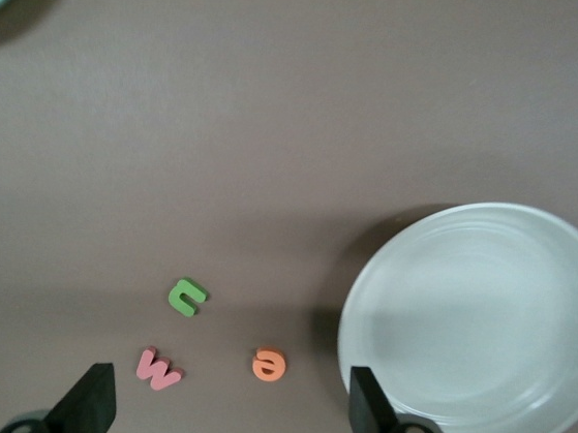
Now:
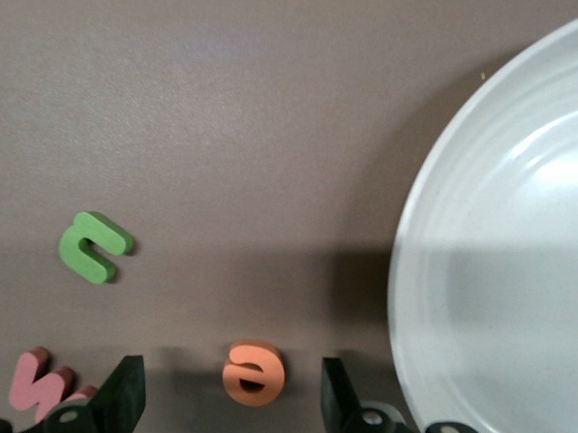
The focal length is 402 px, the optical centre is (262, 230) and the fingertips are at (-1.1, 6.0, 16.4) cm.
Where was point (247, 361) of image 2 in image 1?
[266, 358]
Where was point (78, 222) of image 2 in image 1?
[179, 284]
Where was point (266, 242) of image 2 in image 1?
[278, 300]
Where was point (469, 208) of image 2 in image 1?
[383, 291]
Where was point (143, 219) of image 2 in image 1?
[213, 283]
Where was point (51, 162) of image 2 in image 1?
[165, 252]
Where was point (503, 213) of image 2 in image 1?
[400, 293]
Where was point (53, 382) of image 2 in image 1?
[161, 365]
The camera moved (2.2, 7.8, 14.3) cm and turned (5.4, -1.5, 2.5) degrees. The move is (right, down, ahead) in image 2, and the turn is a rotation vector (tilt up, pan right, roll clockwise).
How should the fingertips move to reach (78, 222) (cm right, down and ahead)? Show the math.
In image 1: (179, 284)
Lens distortion: small
With the camera's turn undone = (179, 284) rotated by (-5.4, 1.5, -2.5) degrees = (192, 326)
Shift in x = 192 - 78 = 114 px
Pixels from centre = 192 - 262 = -70 px
Depth = (focal length × move right - pixels from centre × move ahead) / shift = (402 × 2.2 - (-70) × 14.3) / 114 = (884.4 - (-1001)) / 114 = 1885.4 / 114 = 16.5 cm
Right of the camera = (x - centre x) × depth / focal length = (78 - 262) × 16.5 / 402 = -7.6 cm
Down from the camera = (y - centre y) × depth / focal length = (222 - 230) × 16.5 / 402 = -0.3 cm
From the fingertips = (right, down, depth) - fingertips = (-7.6, -0.3, 16.5) - (-1.1, 6.0, 16.4) = (-6.5, -6.3, 0.1) cm
If I closed now, would that point be between the fingertips? no
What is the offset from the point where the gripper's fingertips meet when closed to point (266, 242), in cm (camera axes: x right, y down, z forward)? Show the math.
In image 1: (278, 300)
Lens distortion: small
With the camera's turn undone = (278, 300) rotated by (-5.4, 1.5, -2.5) degrees = (293, 339)
Shift in y = 339 - 242 = 97 px
Pixels from centre = 339 - 230 = 109 px
Depth = (focal length × move down - pixels from centre × move ahead) / shift = (402 × 7.8 - 109 × 14.3) / 97 = (3135.6 - 1558.7) / 97 = 1576.9 / 97 = 16.3 cm
Right of the camera = (x - centre x) × depth / focal length = (266 - 262) × 16.3 / 402 = 0.2 cm
Down from the camera = (y - centre y) × depth / focal length = (242 - 230) × 16.3 / 402 = 0.5 cm
From the fingertips = (right, down, depth) - fingertips = (0.2, 0.5, 16.3) - (-1.1, 6.0, 16.4) = (1.3, -5.5, -0.1) cm
If I closed now, would that point be between the fingertips? no
